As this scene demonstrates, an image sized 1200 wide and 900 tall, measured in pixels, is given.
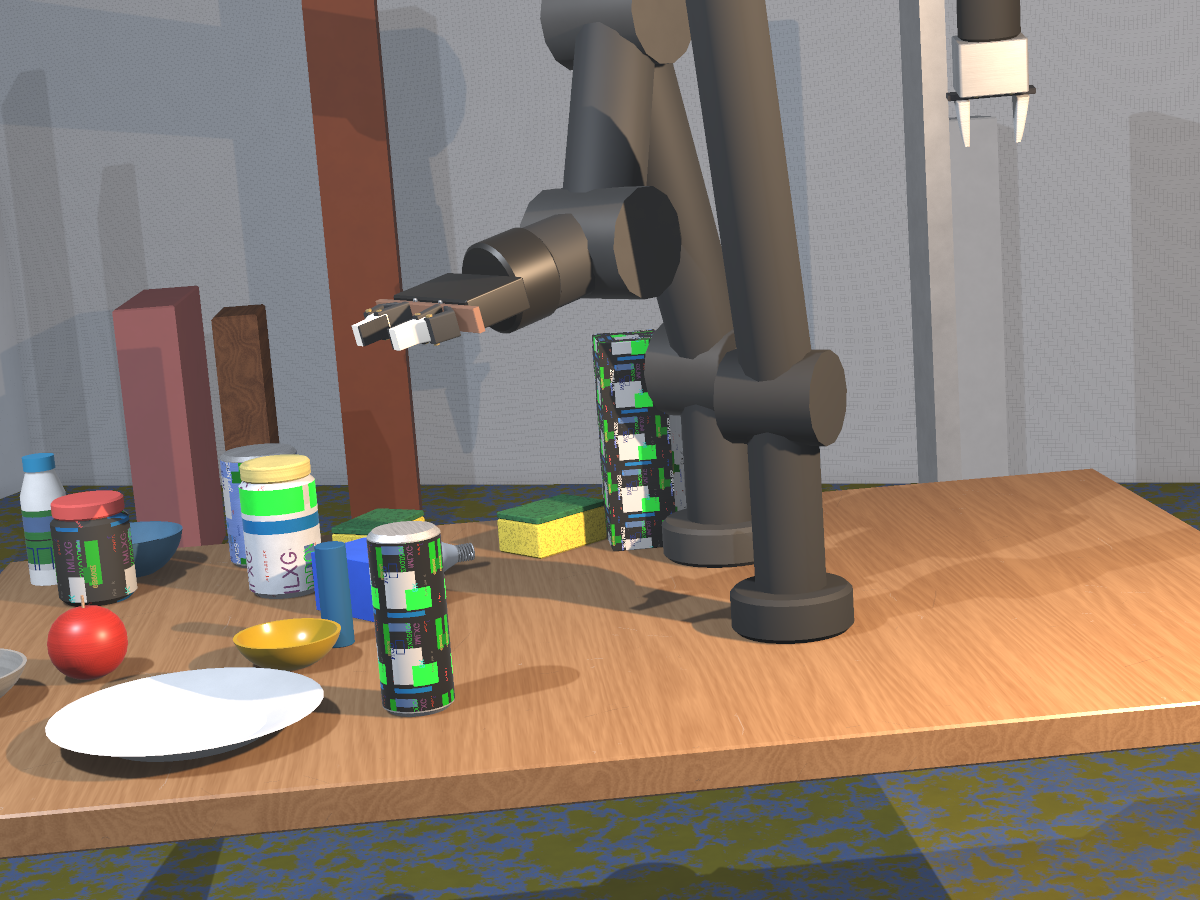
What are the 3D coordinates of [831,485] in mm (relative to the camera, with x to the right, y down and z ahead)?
(598, 92, 5053)

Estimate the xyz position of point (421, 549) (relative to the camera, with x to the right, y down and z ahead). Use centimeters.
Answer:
(-12.6, 7.0, 138.3)

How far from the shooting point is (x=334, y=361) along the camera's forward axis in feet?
17.867

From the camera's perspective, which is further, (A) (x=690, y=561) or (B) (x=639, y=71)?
(A) (x=690, y=561)

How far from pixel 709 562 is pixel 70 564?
0.578m

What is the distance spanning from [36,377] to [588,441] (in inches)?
67.32

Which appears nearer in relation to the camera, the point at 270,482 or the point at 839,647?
the point at 839,647

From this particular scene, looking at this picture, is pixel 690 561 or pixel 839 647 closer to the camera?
pixel 839 647

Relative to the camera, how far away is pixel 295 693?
56.56 inches

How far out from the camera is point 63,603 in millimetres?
1804

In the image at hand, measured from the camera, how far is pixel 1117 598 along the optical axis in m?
1.577

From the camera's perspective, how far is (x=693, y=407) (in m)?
1.764

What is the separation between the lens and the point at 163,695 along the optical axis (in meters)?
1.467

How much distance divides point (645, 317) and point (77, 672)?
3683mm

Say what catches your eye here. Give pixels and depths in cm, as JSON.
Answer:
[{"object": "box", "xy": [631, 443], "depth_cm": 183.2}, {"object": "bottle", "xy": [39, 515], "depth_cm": 186.4}]

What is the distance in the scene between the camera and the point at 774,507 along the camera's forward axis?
4.973 feet

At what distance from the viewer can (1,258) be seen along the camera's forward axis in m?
5.682

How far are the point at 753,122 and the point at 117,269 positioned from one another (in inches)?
174.93
